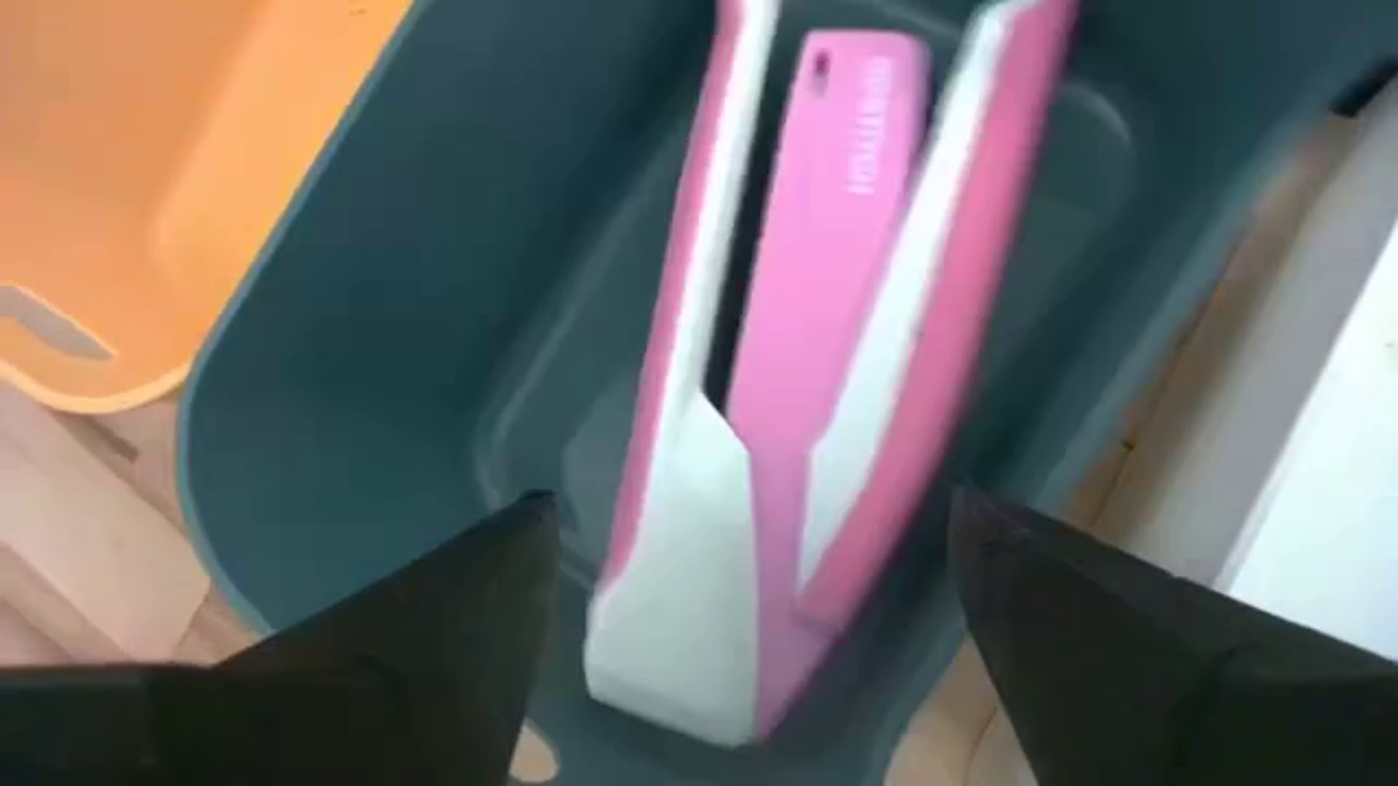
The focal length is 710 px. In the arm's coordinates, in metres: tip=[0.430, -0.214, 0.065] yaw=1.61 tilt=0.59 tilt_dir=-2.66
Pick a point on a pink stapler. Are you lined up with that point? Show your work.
Pink stapler: pixel (820, 328)
Going straight down, the gripper lands at: (791, 518)
Offset right in the picture ≈ 0.006 m
Offset up in the picture ≈ 0.040 m
Picture right, in the arm's axes = (cos(yaw), sin(yaw)) = (cos(1.61), sin(1.61)) = (-0.039, 0.999)
Picture up, in the arm's axes = (-sin(yaw), cos(yaw)) = (-0.999, -0.039)
Move = offset right · picture right + offset up · picture up = 0.006 · (-0.039, 0.999) + 0.040 · (-0.999, -0.039) = (-0.040, 0.004) m
Target = tip + move = (0.430, -0.214) + (-0.040, 0.004) = (0.390, -0.210) m
Length of the move = √((-0.040)² + 0.004²) = 0.040 m
Lined up (within 0.02 m)? 0.040 ≥ 0.02, so no
